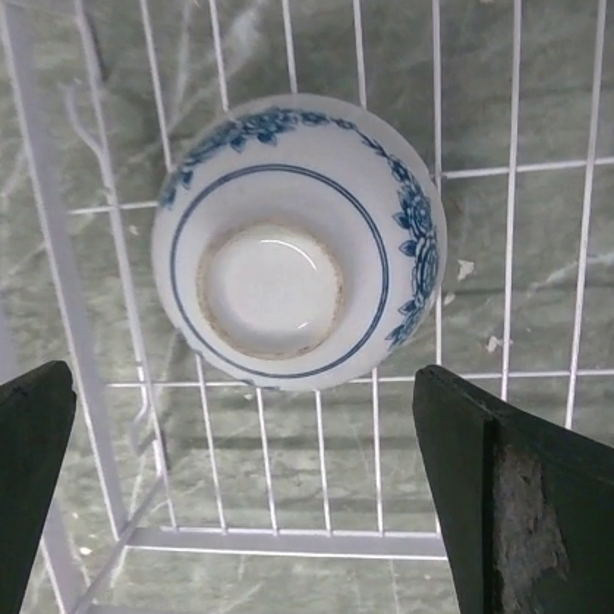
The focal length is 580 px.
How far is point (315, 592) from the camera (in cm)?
35.8
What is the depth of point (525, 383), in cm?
28.5
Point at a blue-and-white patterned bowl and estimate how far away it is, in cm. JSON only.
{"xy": [301, 229], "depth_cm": 17.8}
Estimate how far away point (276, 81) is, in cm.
25.9
